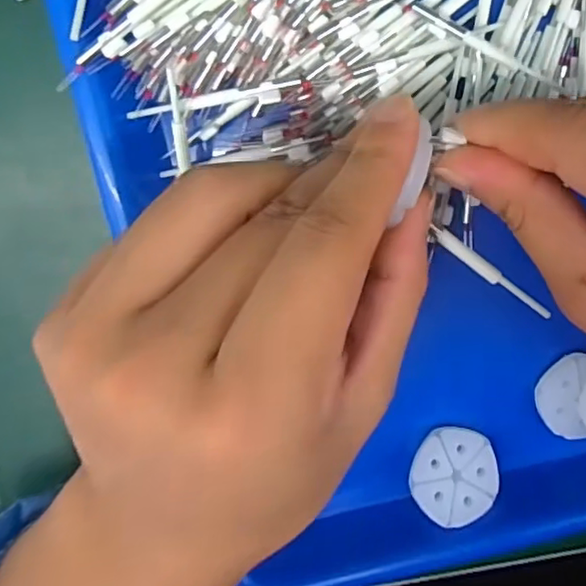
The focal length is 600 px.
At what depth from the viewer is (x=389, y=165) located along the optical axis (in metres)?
0.15

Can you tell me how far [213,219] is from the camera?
0.534ft

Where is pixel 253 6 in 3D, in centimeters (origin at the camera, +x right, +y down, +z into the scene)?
(-1.5, -10.5, 21.0)

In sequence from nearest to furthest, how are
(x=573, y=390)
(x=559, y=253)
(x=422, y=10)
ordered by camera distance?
(x=559, y=253) → (x=422, y=10) → (x=573, y=390)

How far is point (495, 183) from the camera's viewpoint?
0.17m

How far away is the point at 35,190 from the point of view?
280 millimetres

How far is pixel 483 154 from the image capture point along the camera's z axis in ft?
0.54

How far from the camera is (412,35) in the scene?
8.48 inches

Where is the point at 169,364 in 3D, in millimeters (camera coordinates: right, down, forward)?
(-25, 14, 146)

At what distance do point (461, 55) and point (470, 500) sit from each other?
0.19 meters

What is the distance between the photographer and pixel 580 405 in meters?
0.26

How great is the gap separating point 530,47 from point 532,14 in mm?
13

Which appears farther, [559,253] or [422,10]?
[422,10]

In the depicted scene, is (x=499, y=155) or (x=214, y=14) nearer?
(x=499, y=155)

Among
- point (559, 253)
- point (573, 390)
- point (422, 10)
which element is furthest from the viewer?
point (573, 390)

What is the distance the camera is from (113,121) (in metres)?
0.23

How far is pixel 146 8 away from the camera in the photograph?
21.0 cm

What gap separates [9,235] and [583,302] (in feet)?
0.77

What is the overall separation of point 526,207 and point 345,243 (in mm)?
59

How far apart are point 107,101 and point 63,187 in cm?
6.7

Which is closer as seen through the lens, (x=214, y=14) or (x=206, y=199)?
(x=206, y=199)

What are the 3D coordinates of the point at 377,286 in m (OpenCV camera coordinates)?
(0.026, -0.003, 0.178)

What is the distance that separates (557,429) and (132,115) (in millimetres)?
222
